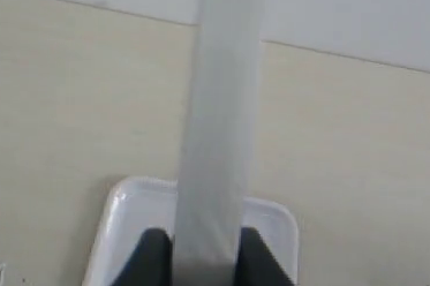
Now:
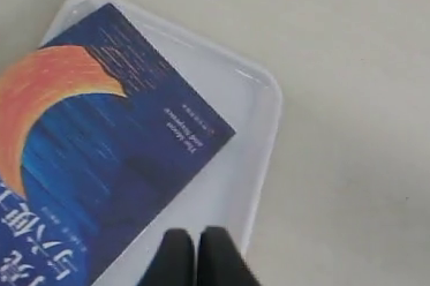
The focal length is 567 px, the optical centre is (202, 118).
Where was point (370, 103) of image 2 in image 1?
[376, 208]
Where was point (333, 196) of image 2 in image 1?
out of view
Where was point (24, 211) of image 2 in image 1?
out of view
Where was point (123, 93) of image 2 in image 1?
hidden
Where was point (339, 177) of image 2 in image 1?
[362, 283]
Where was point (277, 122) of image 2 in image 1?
[298, 249]
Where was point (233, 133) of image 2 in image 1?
hidden
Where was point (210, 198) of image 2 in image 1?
out of view
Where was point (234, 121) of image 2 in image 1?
hidden
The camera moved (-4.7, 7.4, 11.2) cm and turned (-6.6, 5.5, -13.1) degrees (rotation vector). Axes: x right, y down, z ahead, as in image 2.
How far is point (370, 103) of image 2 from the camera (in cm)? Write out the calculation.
In image 1: (376, 208)
Lens distortion: small
With the camera's turn undone = (376, 208) rotated by (6.6, -5.5, 13.1) degrees = (300, 171)
Parallax in x = 300 - 370 = -70 px
Pixels from centre = 300 - 202 = 98 px
Depth = (focal length * move right - pixels from centre * move ahead) / parallax = (567 * (-4.7) - 98 * 11.2) / (-70) = (-2664.9 - 1097.6) / (-70) = -3762.5 / (-70) = 53.8 cm
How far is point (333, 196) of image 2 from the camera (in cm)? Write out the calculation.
In image 1: out of view, so can't triangulate
Depth by eye: about 47.7 cm
